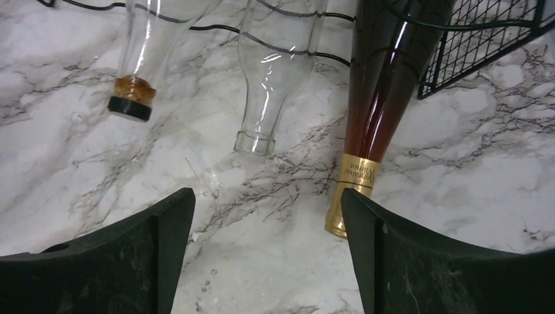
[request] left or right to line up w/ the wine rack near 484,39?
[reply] right
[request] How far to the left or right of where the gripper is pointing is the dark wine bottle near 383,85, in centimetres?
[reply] 8.1 to the right
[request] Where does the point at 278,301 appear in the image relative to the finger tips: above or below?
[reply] below
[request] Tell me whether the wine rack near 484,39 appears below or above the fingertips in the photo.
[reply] above
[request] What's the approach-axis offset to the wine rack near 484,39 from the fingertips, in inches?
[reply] 6.9
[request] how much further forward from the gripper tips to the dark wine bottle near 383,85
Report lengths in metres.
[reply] 0.092
